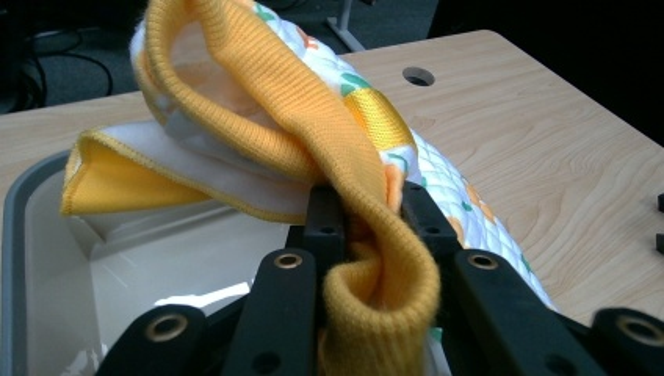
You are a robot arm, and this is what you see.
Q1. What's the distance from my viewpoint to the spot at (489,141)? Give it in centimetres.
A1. 43.0 centimetres.

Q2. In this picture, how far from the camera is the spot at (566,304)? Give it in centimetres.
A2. 30.4 centimetres.

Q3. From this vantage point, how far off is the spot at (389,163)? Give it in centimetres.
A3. 10.6 centimetres.

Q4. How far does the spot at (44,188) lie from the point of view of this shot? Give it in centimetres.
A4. 21.5 centimetres.

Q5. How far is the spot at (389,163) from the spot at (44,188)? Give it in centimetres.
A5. 22.8 centimetres.

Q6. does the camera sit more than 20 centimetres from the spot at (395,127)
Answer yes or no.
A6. No.

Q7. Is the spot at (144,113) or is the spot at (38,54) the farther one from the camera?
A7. The spot at (38,54).

